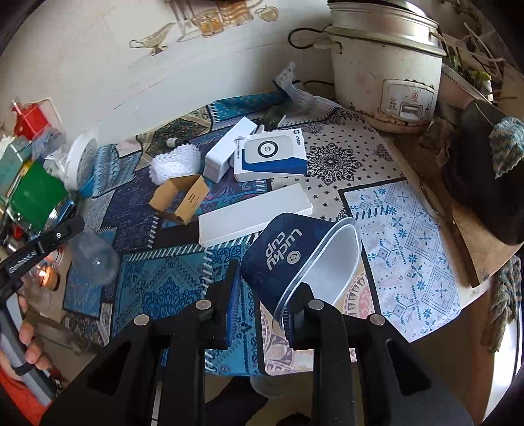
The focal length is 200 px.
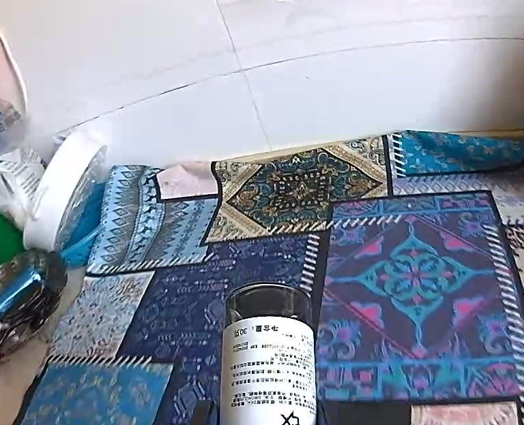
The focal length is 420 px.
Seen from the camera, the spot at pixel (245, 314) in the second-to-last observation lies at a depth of 8.3in.
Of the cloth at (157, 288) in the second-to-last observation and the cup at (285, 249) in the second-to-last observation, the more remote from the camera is the cloth.
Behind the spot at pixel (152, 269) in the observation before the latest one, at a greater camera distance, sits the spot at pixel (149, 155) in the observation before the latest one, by 8.4in.
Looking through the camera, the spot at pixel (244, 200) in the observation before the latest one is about 12.0in away.
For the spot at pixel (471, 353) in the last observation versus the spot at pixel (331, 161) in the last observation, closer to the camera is the spot at pixel (471, 353) in the last observation.
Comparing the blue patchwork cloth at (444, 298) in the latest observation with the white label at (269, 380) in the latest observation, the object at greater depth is the blue patchwork cloth.
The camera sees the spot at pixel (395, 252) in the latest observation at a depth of 16.1in.
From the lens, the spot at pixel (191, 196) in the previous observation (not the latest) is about 11.8in away.
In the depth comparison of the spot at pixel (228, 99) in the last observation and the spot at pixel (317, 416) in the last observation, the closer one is the spot at pixel (317, 416) in the last observation.
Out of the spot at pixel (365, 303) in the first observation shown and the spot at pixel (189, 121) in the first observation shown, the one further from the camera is the spot at pixel (189, 121) in the first observation shown.
